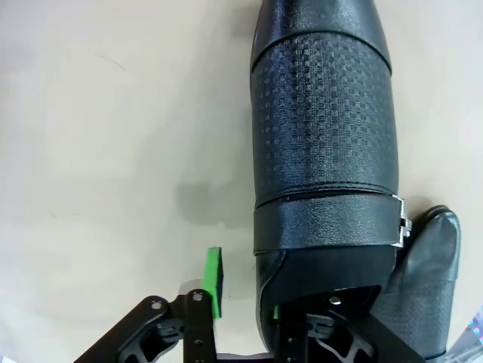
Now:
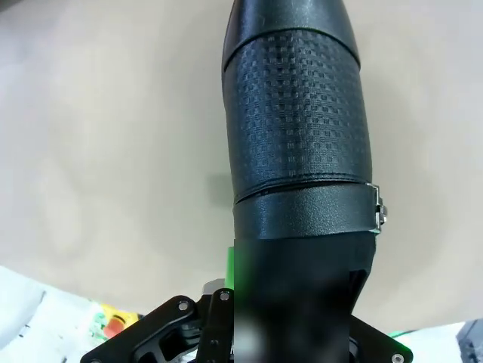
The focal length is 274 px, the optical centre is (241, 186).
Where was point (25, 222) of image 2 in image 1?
out of view
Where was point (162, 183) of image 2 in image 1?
[34, 325]
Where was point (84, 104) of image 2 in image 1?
out of view
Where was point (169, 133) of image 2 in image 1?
[25, 304]
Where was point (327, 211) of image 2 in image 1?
moved
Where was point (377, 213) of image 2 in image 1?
on the gripper
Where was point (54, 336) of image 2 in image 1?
out of view
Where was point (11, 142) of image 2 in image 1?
out of view
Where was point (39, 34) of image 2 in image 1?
out of view
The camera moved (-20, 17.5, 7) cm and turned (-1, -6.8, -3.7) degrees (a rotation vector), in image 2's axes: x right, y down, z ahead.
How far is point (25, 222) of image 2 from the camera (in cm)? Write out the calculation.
Match in image 1: out of view, so can't triangulate
Depth by eye ≈ 28.7 cm
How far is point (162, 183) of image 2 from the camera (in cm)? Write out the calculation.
Match in image 1: (34, 325)
Lens distortion: too large to triangulate
Depth by eye ≈ 23.6 cm
